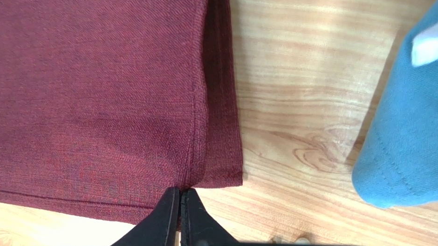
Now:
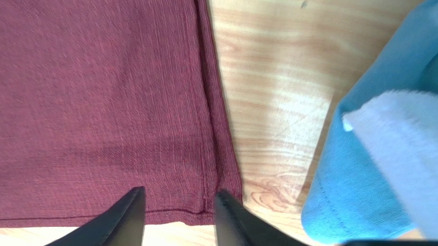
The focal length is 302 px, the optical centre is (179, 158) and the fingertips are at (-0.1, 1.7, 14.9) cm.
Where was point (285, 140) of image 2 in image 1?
[337, 87]
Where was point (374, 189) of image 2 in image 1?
out of view
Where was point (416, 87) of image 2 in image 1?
out of view
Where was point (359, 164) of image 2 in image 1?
[431, 108]
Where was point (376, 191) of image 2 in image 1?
out of view
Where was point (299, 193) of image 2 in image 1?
[351, 149]
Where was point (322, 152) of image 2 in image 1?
[380, 99]
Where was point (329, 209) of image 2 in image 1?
[388, 163]
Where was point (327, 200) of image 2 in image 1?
[386, 152]
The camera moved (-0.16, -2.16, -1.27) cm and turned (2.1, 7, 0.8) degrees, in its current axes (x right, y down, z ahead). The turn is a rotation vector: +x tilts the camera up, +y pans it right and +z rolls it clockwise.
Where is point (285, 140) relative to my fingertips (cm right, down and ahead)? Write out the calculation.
Match in image 1: (337, 87)
Lens distortion: small
Corrected for the turn = (337, 87) rotated by (-2.1, -7, -0.8) degrees = (291, 100)
Parallax in y = 100 - 140 = -40 px
Pixels from centre = 100 - 158 = -58 px
Depth = (focal length * move down - pixels from centre * move ahead) / parallax = (302 * (-2.16) - (-58) * (-1.27)) / (-40) = (-652.32 - 73.66) / (-40) = -725.98 / (-40) = 18.1 cm
Right of the camera = (x - centre x) * depth / focal length = (285 - 179) * 18.1 / 302 = 6.4 cm
Down from the camera = (y - centre y) * depth / focal length = (140 - 158) * 18.1 / 302 = -1.1 cm
From the fingertips = (right, down, depth) - fingertips = (6.4, -1.1, 18.1) - (-0.1, 1.7, 14.9) = (6.5, -2.8, 3.2) cm
Between the fingers? no
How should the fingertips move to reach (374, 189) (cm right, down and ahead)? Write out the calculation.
Match in image 1: out of view, so can't triangulate
Depth by eye ≈ 15.5 cm
Right of the camera ≈ 10.2 cm
Down from the camera ≈ 1.6 cm
From the fingertips = (right, down, depth) - fingertips = (10.2, 1.6, 15.5) - (-0.1, 1.7, 14.9) = (10.3, -0.1, 0.6) cm
Between the fingers? no
